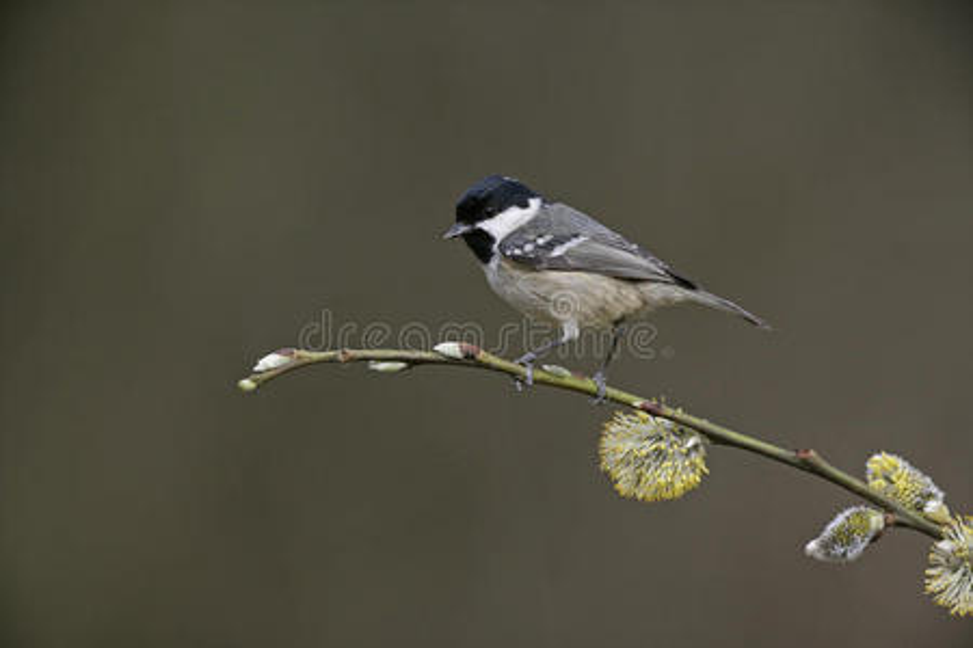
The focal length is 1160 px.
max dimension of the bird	10.4 centimeters
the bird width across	5.6 centimeters
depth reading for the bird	36.4 centimeters
